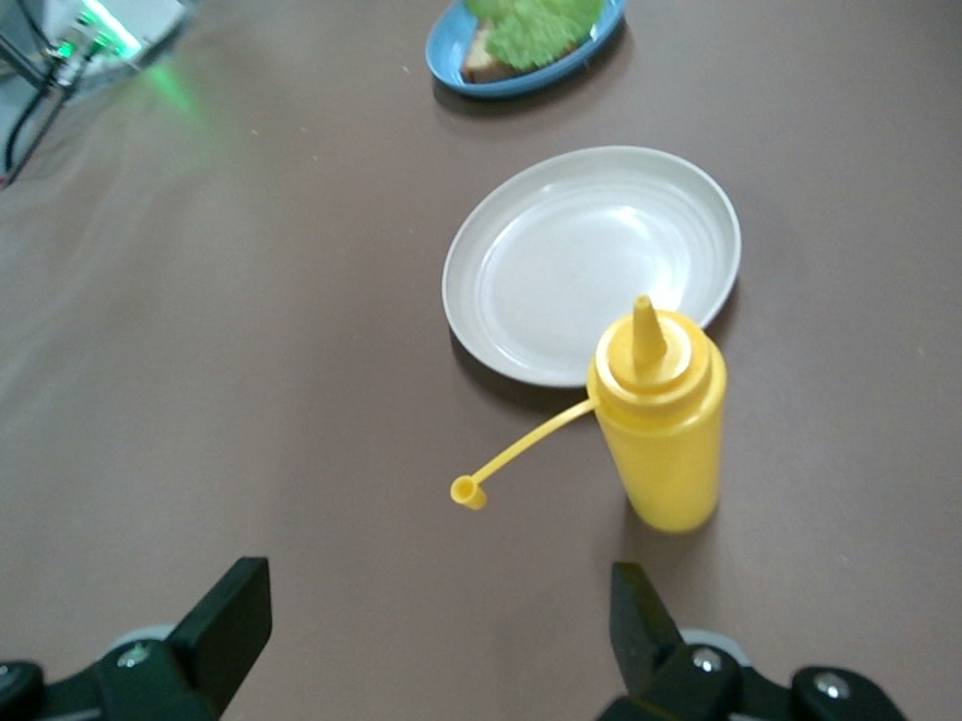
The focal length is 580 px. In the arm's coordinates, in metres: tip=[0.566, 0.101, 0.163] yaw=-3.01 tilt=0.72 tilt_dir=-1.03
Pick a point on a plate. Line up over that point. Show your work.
Plate: at (595, 229)
Going straight down, the gripper lands at: (569, 630)
Error right in the picture: about 0.044 m
Error up in the picture: about 0.262 m
Picture right, in the arm's axes = (cos(yaw), sin(yaw)) = (cos(-3.01), sin(-3.01)) = (-0.991, -0.131)
Picture up, in the arm's axes = (-sin(yaw), cos(yaw)) = (0.131, -0.991)
Move = error right * picture right + error up * picture up = 0.044 * (-0.991, -0.131) + 0.262 * (0.131, -0.991) = (-0.009, -0.265) m
Goal = tip + move = (0.566, 0.101) + (-0.009, -0.265) = (0.557, -0.164) m
Length of the move = sqrt((-0.009)^2 + (-0.265)^2) = 0.265 m
Lined up already (within 0.02 m)? 0.265 >= 0.02, so no
